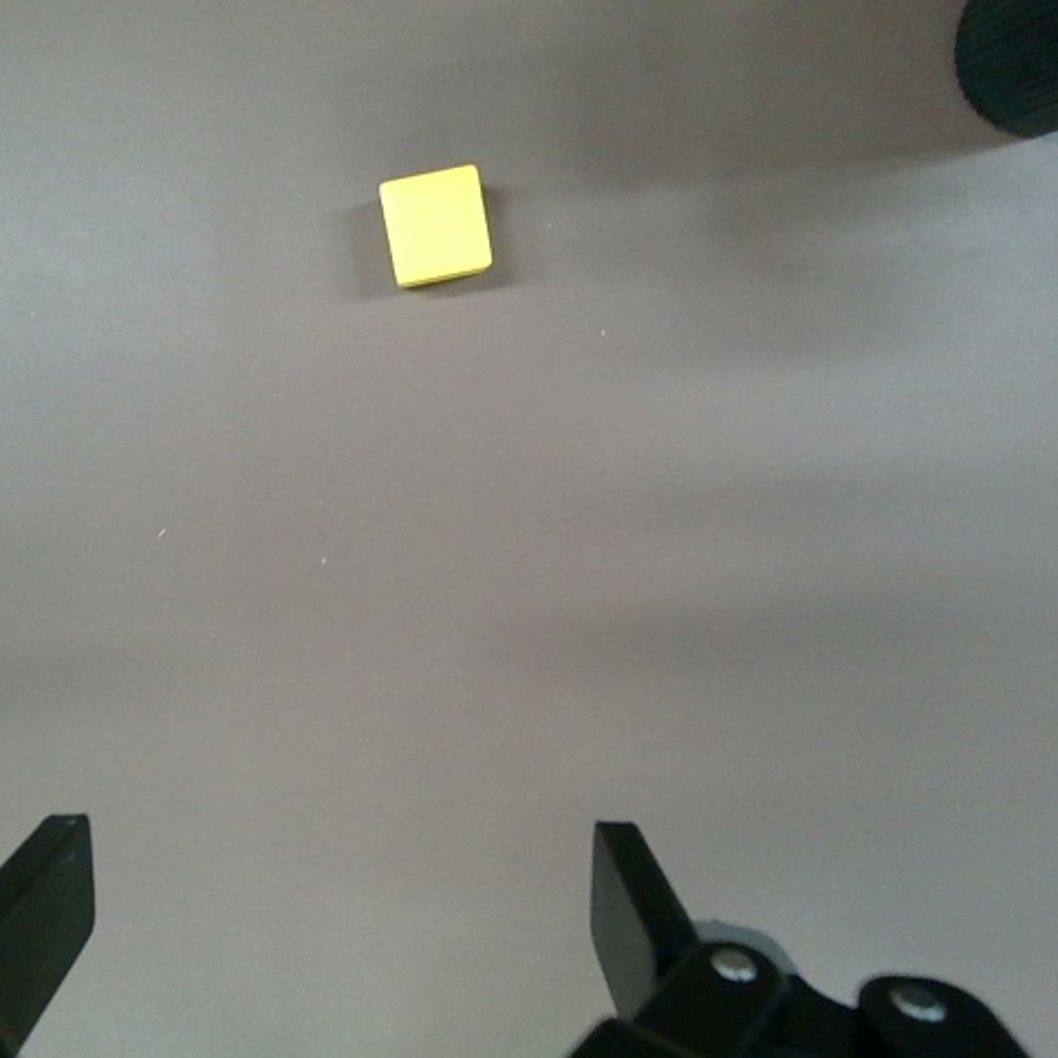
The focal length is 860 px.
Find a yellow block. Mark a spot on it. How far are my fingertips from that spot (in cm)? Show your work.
Where the fingertips would meet: pixel (350, 843), depth ≈ 16.4 cm
Yellow block: pixel (437, 232), depth ≈ 42.6 cm
Forward = object depth − fingertip depth = 42.6 − 16.4 = 26.2 cm
Right of the fingertips ≈ 2.6 cm
Down from the fingertips ≈ -21.0 cm
Straight-line distance = √(forward² + right² + down²) = √(26.2² + 2.6² + (-21.0)²) = 33.7 cm
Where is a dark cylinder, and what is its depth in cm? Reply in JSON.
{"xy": [1030, 56], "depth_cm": 39.9}
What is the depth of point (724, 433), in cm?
49.7
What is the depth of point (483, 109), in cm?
45.9
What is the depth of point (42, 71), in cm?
45.7
